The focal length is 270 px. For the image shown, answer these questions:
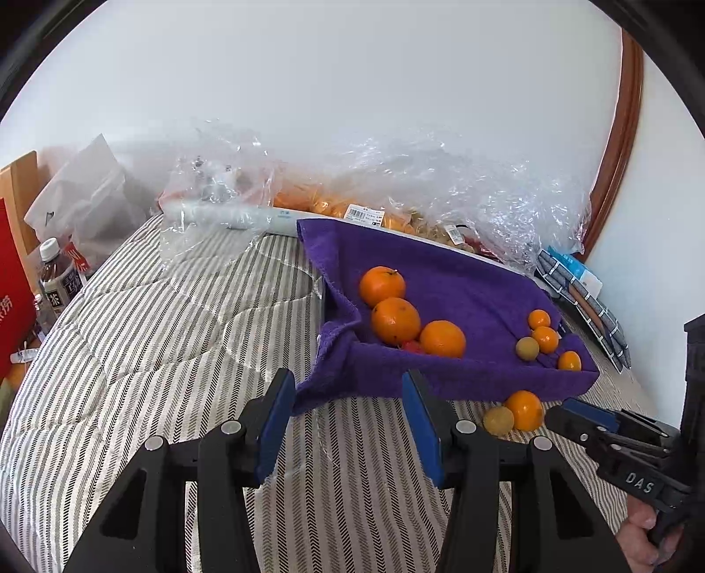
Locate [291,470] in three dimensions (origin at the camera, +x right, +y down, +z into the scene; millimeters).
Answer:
(-31, 91, 128)

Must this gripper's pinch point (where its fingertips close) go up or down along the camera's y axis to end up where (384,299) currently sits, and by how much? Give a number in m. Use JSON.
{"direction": "up", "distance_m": 0.040}

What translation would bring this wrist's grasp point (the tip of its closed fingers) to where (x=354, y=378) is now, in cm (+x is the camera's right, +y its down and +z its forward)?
(0.4, 1.3, 4.0)

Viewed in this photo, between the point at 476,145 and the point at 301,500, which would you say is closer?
the point at 301,500

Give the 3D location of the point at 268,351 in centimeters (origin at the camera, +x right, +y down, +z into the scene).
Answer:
(-5.9, 3.4, 19.2)

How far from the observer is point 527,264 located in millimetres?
387

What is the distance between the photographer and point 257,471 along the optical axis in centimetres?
6.2

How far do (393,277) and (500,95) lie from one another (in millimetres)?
470

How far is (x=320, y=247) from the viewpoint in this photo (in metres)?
0.268

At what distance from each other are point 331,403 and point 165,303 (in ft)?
0.543

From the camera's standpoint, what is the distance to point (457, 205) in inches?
16.59

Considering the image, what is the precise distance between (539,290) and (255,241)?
42.0 cm

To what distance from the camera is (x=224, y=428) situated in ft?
0.238

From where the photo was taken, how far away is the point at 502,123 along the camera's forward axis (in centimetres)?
38.2

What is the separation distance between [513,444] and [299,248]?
303mm

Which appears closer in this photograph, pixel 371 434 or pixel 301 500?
pixel 301 500

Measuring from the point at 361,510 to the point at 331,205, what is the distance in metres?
0.391

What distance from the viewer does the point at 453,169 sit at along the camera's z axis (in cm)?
41.8

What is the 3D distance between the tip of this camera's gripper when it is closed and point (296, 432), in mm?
55

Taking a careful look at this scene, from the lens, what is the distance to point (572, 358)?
22.8 cm

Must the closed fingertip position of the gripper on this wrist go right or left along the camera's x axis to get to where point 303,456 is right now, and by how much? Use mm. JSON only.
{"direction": "left", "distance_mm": 25}

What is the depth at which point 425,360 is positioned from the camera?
172mm

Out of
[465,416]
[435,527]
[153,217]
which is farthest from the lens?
[153,217]

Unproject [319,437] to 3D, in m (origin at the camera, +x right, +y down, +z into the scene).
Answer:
(-0.017, 0.080, 0.149)

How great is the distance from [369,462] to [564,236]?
0.453 m

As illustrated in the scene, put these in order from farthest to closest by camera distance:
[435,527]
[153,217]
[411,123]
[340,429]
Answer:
[411,123] → [153,217] → [340,429] → [435,527]
